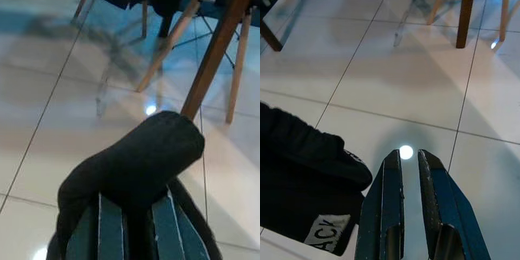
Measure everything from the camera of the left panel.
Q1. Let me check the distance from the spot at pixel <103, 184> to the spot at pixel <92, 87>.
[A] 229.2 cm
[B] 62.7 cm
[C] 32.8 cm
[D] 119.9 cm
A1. [D]

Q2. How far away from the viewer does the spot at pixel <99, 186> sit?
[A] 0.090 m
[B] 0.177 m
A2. [A]

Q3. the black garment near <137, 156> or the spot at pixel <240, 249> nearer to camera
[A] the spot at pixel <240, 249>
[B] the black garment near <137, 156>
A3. [B]

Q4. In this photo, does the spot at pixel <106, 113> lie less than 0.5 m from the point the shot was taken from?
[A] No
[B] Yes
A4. [A]

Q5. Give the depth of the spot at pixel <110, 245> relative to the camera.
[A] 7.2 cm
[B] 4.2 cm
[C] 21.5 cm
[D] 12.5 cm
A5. [A]

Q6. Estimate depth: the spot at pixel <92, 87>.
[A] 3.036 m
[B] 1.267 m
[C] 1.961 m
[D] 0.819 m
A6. [B]

